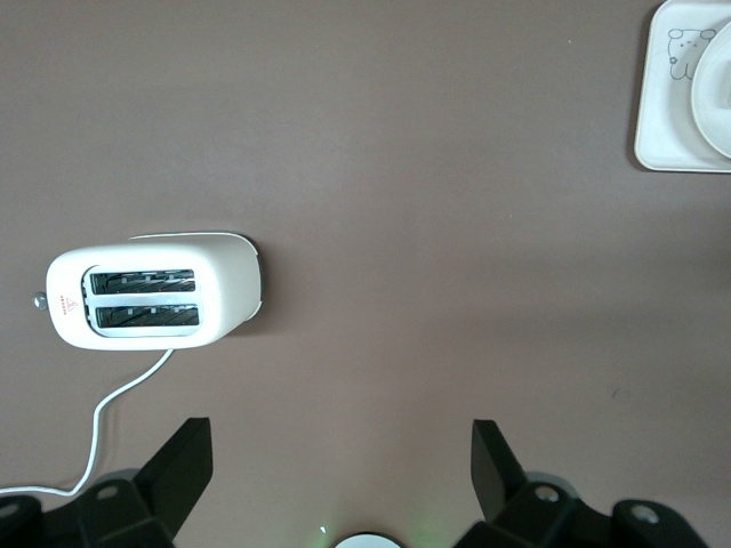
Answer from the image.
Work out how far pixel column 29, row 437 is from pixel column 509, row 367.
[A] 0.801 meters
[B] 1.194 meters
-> A
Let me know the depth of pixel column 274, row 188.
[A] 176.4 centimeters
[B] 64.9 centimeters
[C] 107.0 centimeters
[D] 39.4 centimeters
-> B
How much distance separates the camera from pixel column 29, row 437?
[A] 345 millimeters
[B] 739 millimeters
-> B
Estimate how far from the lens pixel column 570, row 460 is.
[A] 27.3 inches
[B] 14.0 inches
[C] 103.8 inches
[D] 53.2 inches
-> A
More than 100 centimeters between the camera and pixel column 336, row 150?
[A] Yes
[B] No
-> B
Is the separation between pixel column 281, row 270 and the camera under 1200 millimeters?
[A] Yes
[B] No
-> A
